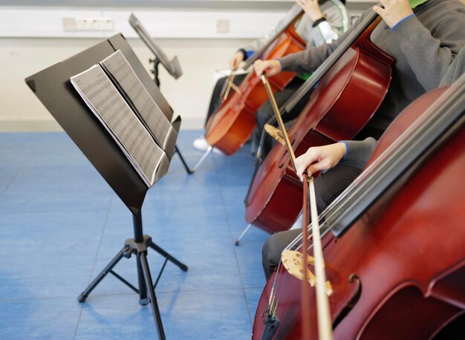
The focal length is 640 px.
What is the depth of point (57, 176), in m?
2.829
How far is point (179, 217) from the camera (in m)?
2.531
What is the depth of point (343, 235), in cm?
145.5
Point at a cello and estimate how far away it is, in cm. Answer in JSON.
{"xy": [321, 122], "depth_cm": 196.8}
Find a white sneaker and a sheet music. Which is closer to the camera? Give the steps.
White sneaker: pixel (203, 145), depth ≈ 325.0 cm
Sheet music: pixel (119, 121), depth ≈ 163.4 cm
Comparison: 163.4 < 325.0
Answer: sheet music
